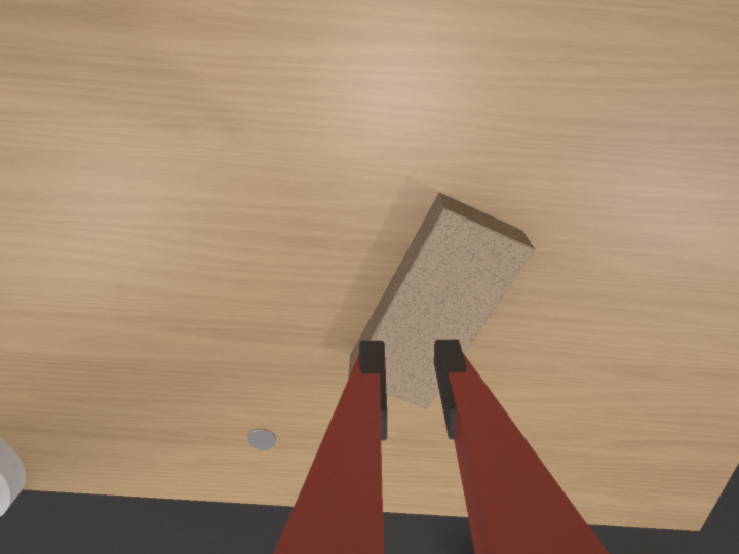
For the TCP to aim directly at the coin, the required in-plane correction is 8.6 centimeters left and 15.5 centimeters down.
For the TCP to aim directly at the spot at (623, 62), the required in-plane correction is 10.3 centimeters right and 8.1 centimeters up.
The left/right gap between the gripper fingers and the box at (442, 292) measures 2.5 centimeters right.
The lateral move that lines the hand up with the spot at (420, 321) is 1.4 centimeters right.
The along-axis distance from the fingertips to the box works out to 9.9 centimeters.
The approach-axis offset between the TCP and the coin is 13.1 centimeters.
